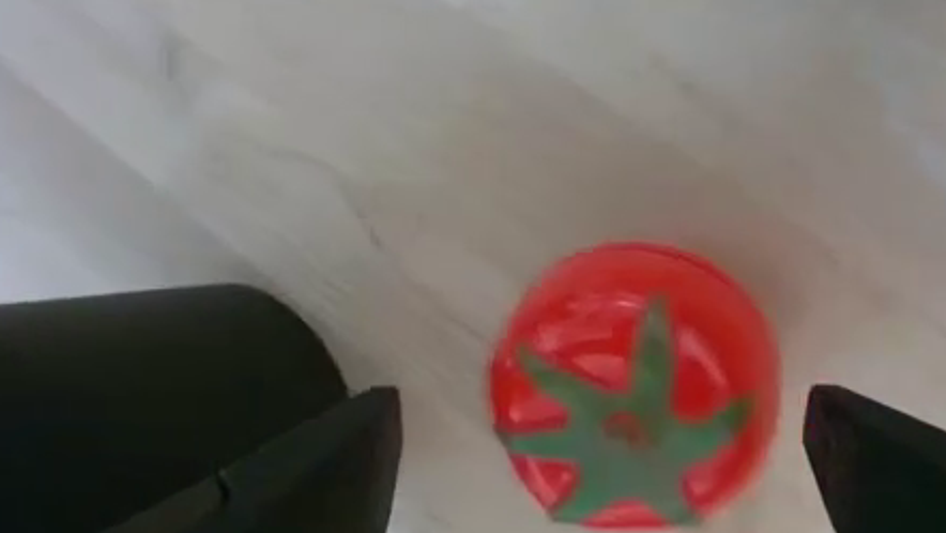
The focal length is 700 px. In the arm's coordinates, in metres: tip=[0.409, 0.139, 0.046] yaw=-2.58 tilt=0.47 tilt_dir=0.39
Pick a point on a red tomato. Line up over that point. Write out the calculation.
Red tomato: at (576, 317)
Where the gripper would land: (627, 406)
Error right in the picture ≈ -0.011 m
Error up in the picture ≈ 0.013 m
Picture right, in the arm's axes = (cos(yaw), sin(yaw)) = (cos(-2.58), sin(-2.58)) = (-0.846, -0.533)
Picture up, in the arm's axes = (-sin(yaw), cos(yaw)) = (0.533, -0.846)
Move = error right × picture right + error up × picture up = -0.011 × (-0.846, -0.533) + 0.013 × (0.533, -0.846) = (0.016, -0.005) m
New position = tip + move = (0.409, 0.139) + (0.016, -0.005) = (0.425, 0.134) m
Length of the move = √(0.016² + (-0.005)²) = 0.017 m
Lined up already (within 0.02 m)? 0.017 < 0.02, so yes
